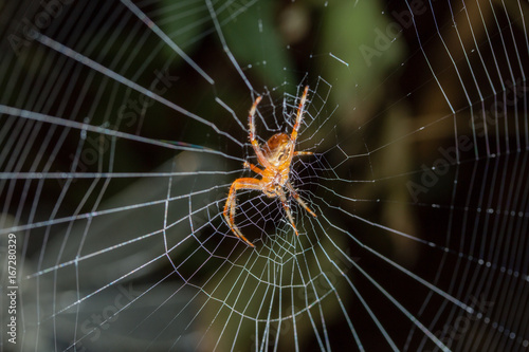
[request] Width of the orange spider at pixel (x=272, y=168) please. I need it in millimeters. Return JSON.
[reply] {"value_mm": 14}
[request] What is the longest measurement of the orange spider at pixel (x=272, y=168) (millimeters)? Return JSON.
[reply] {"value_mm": 26}
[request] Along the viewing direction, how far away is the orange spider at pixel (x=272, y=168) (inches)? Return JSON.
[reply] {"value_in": 3.7}
